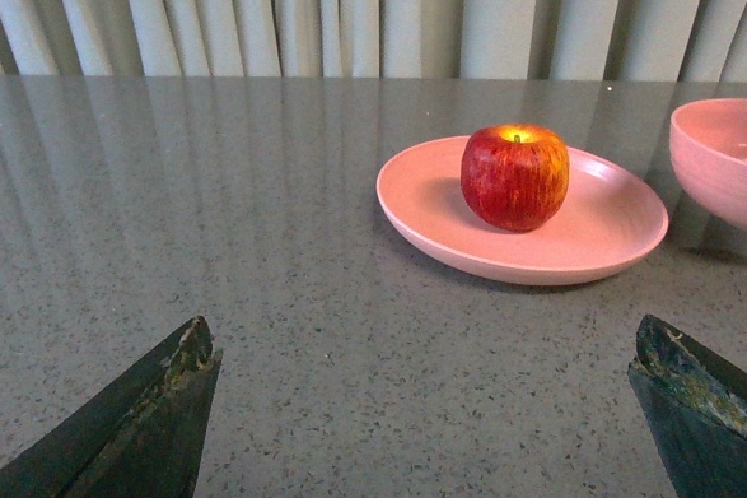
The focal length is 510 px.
Which horizontal direction does the apple near [514, 171] take toward the bowl near [720, 138] in this image, right or left? Answer: right
Should the gripper move right or left so that it ends up closer to the plate near [611, 220]? Answer: right
For reaching the plate near [611, 220], does the bowl near [720, 138] go up or down in the picture? Answer: down
